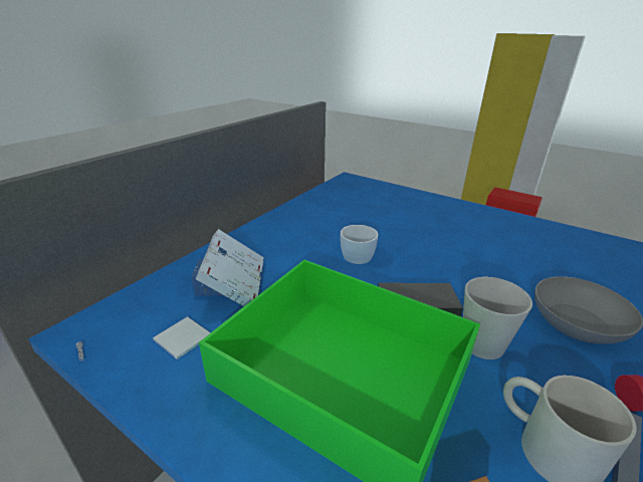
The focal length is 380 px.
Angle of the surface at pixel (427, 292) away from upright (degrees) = 90°
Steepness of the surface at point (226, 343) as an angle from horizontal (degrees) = 90°
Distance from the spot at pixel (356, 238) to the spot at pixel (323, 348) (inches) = 12.1 inches
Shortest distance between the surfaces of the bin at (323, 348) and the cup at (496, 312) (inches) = 0.3 inches
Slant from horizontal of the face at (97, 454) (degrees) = 90°
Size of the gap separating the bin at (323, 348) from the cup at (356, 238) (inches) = 5.0 inches
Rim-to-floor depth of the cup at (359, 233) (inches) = 2.1 inches
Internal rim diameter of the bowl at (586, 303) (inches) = 5.6 inches
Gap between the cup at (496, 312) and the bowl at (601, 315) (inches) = 2.8 inches
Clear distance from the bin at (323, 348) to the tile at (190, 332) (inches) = 2.3 inches
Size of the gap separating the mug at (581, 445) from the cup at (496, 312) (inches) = 3.0 inches
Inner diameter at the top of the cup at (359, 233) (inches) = 2.8 inches
